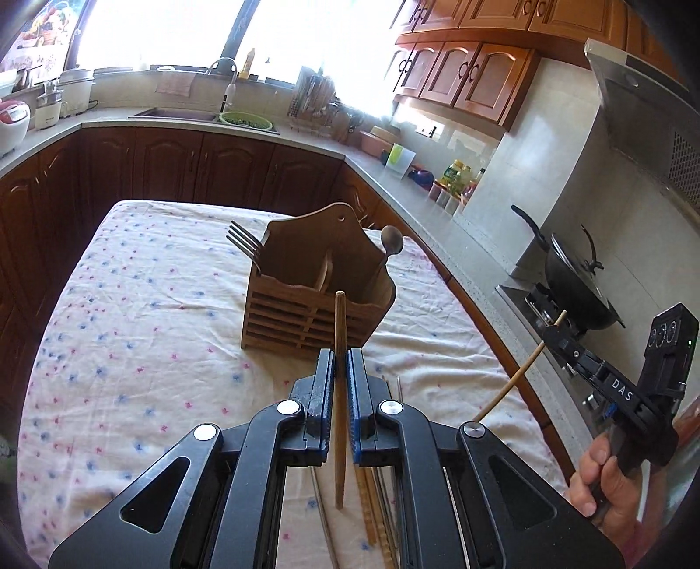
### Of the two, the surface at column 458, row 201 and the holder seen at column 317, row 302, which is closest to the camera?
The holder seen at column 317, row 302.

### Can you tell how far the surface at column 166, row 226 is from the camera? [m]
0.427 meters.

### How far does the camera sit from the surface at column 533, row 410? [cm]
39.9 centimeters.

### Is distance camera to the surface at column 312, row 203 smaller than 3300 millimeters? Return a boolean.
True

